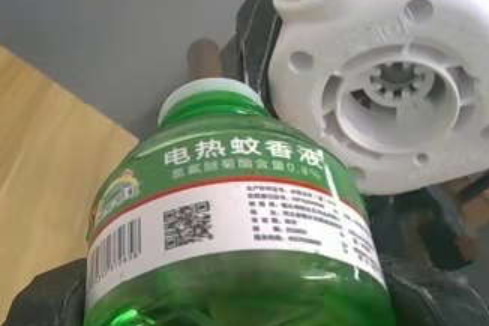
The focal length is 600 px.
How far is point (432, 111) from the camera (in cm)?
12.5
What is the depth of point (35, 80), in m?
0.561
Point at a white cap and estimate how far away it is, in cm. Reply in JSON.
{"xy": [204, 84], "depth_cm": 10.3}
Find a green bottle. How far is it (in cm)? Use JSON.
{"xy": [237, 302], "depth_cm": 7.1}
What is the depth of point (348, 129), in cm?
13.8
